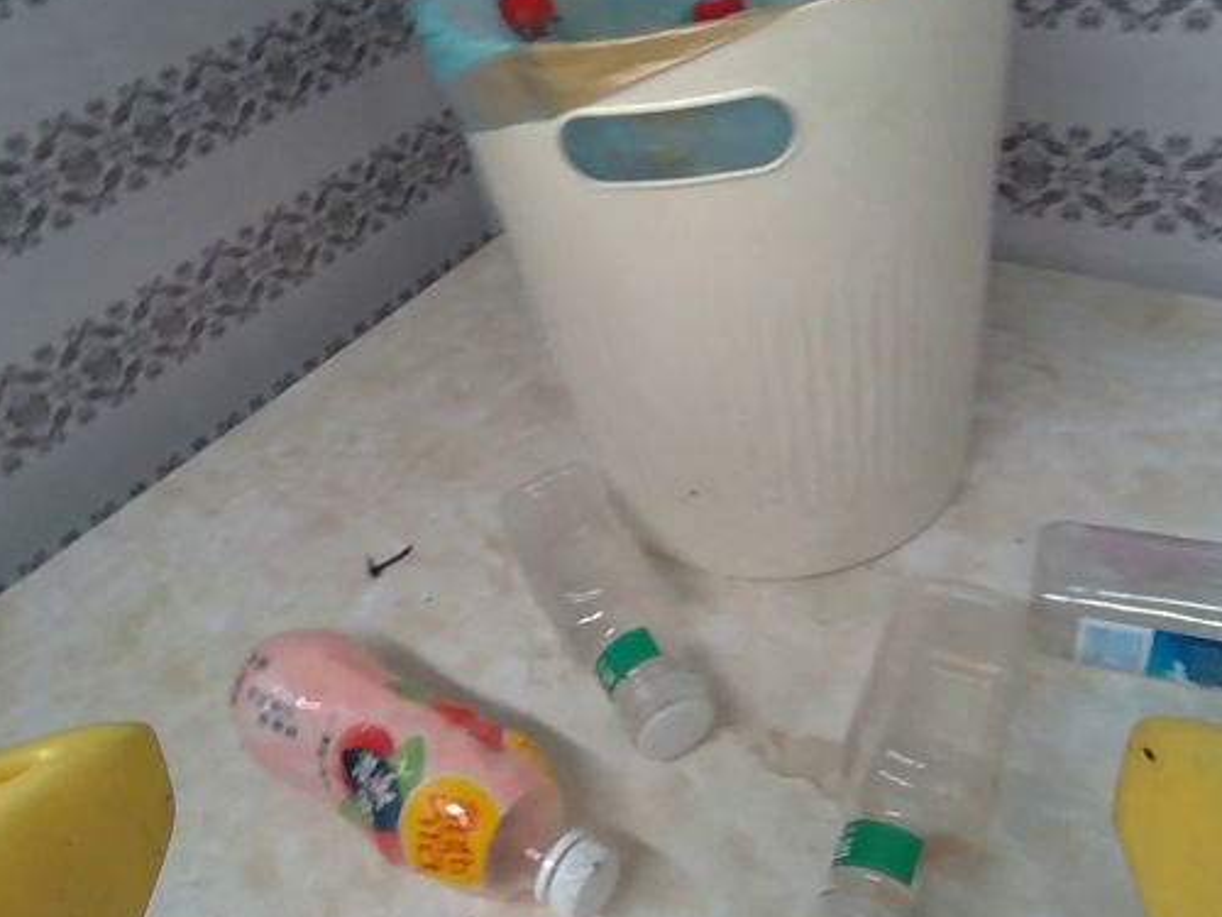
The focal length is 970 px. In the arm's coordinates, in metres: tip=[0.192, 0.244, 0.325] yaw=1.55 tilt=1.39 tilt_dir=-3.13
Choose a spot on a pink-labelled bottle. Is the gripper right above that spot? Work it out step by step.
Pink-labelled bottle: pixel (453, 793)
Where the gripper would land: below the image
Gap right in the image ≈ -0.125 m
Gap up in the image ≈ 0.162 m
Image right, in the arm's axes = (cos(yaw), sin(yaw)) = (cos(1.55), sin(1.55)) = (0.021, 1.000)
Image up, in the arm's axes = (-sin(yaw), cos(yaw)) = (-1.000, 0.021)
Move = gap right · image right + gap up · image up = -0.125 · (0.021, 1.000) + 0.162 · (-1.000, 0.021) = (-0.165, -0.122) m
Target = tip + move = (0.192, 0.244) + (-0.165, -0.122) = (0.027, 0.122) m
Distance to move = √((-0.165)² + (-0.122)²) = 0.205 m
Lined up (within 0.02 m)? 0.205 ≥ 0.02, so no
